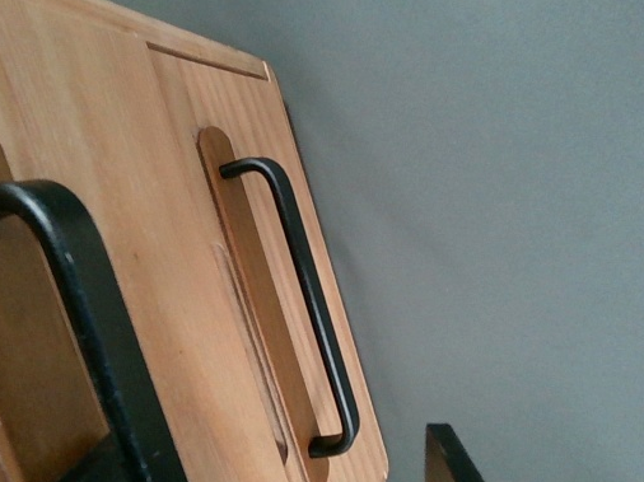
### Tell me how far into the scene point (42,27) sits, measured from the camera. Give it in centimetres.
Approximately 15.5 centimetres.

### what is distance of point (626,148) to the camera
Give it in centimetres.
Roughly 31.2 centimetres.

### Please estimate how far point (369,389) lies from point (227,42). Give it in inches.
Straight line: 11.7 inches.

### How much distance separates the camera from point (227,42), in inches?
15.0 inches from the camera.

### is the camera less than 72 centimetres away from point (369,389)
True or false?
True

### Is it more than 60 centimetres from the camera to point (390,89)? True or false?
False

